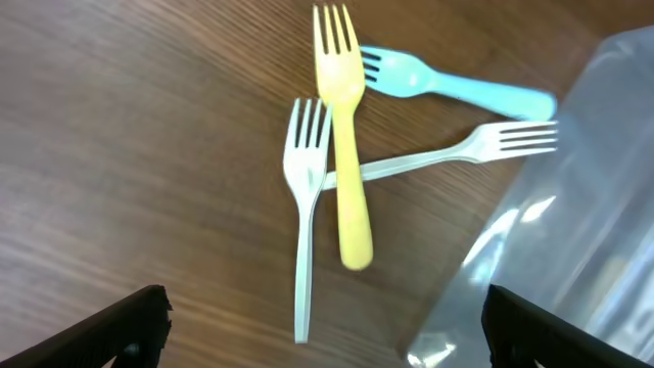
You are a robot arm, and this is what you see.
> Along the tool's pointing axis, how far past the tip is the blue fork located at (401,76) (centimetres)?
13.7 cm or so.
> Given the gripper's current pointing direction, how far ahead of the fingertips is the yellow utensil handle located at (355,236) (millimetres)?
The yellow utensil handle located at (355,236): 105 mm.
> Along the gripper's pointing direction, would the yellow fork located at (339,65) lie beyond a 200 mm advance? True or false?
False
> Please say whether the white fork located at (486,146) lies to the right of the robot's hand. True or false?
True
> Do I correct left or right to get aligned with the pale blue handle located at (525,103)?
Pretty sure it's right.
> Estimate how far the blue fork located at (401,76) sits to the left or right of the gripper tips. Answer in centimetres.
4.5 cm right or so.
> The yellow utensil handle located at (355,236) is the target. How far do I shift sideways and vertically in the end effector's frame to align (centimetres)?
Shift 1.8 cm right and 5.1 cm down.
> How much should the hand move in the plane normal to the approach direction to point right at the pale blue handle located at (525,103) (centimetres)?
The gripper should go 13.4 cm right and 2.3 cm up.
